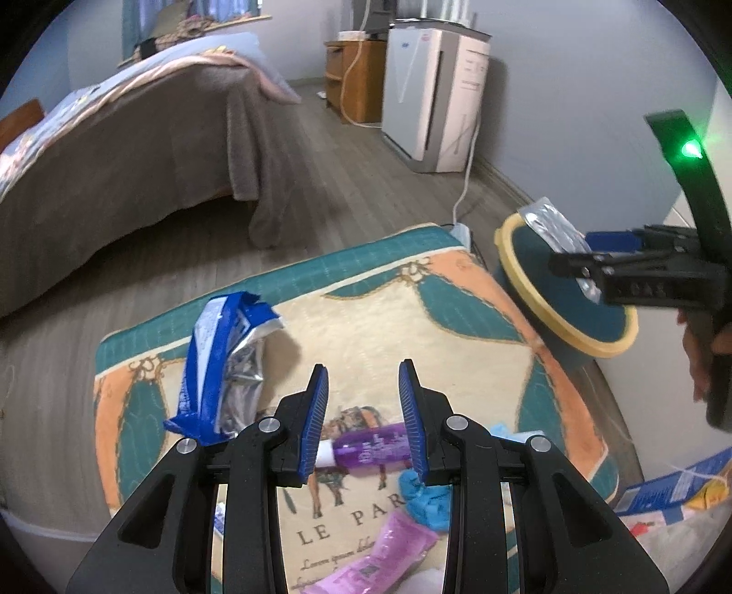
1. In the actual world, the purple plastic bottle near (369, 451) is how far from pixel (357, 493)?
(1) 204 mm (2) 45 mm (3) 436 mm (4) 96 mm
2
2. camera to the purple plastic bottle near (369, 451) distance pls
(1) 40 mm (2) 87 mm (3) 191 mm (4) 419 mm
3
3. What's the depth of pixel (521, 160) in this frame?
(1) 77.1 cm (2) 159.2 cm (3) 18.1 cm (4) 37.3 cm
1
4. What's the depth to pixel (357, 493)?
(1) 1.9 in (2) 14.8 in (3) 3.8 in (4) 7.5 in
4
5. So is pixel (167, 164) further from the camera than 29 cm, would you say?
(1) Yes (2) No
1
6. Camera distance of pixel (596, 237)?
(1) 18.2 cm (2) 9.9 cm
1
